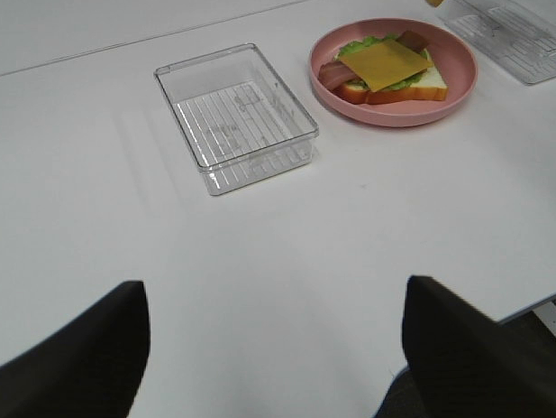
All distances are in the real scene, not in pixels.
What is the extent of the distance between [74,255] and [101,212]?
53mm

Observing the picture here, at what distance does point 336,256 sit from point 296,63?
0.320 meters

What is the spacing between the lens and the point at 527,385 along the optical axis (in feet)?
0.232

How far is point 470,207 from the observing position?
0.454 m

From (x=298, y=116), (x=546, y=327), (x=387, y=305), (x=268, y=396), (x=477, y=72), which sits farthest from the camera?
(x=546, y=327)

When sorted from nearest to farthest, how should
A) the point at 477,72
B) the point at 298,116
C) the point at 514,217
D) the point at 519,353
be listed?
the point at 519,353 → the point at 514,217 → the point at 298,116 → the point at 477,72

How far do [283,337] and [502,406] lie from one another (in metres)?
0.310

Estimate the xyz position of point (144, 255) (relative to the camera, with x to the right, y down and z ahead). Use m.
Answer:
(-0.128, 0.044, 0.429)

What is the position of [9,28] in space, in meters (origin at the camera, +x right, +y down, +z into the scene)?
(-0.428, -0.288, 0.702)

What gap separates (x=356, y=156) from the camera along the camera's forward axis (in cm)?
50.4

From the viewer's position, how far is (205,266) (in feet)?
1.374

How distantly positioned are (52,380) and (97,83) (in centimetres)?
60.4

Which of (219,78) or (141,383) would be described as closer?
(141,383)

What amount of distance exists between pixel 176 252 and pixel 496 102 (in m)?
0.427

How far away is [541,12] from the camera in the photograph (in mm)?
658

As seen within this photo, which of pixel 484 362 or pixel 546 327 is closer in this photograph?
pixel 484 362

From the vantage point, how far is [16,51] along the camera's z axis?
2.163 feet

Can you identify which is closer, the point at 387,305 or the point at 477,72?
the point at 387,305

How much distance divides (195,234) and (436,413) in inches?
14.16

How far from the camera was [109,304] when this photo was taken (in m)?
0.101

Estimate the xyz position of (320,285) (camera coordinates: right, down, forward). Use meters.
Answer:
(0.038, 0.069, 0.404)

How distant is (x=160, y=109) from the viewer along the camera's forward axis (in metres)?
0.565

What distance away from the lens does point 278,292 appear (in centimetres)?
40.0
